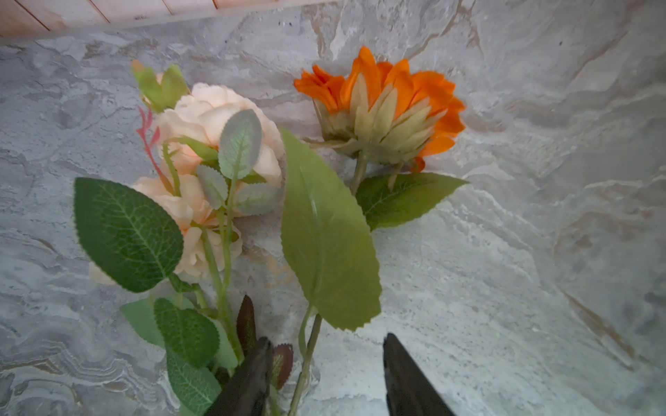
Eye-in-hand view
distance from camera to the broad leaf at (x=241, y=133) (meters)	0.135
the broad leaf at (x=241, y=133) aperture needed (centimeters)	2.3
